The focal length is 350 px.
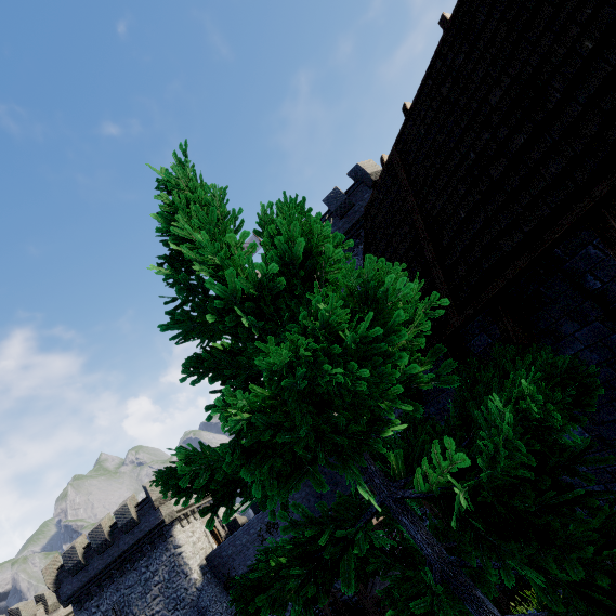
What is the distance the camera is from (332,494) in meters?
23.7

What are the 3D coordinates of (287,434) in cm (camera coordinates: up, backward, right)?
(-75, -203, -12)

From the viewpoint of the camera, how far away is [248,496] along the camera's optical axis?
9.23 ft

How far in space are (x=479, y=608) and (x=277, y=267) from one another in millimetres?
2962

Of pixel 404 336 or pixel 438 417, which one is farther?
pixel 438 417

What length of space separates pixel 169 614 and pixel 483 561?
31607 millimetres

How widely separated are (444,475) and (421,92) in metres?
5.70

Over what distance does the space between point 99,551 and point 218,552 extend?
8846 mm

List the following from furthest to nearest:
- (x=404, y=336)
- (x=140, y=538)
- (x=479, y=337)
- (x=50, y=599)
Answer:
(x=50, y=599)
(x=140, y=538)
(x=479, y=337)
(x=404, y=336)

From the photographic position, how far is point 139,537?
2528 cm

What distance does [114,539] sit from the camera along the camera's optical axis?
25.6 m

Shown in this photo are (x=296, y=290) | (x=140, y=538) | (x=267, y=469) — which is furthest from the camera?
(x=140, y=538)

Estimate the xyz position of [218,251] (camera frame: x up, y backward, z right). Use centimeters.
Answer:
(43, -267, -70)

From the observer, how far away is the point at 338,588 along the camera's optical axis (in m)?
23.1

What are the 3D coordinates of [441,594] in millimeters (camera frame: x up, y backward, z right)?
(-2134, -2578, 986)

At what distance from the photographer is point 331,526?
300 cm

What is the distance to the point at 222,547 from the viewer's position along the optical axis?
25662mm

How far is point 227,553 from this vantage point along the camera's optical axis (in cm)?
2544

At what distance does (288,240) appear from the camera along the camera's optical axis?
2.62m

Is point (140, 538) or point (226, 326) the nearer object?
point (226, 326)

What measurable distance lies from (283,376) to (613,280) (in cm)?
352

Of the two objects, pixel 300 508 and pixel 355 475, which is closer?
pixel 355 475

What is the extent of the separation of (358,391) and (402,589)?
6.98 feet
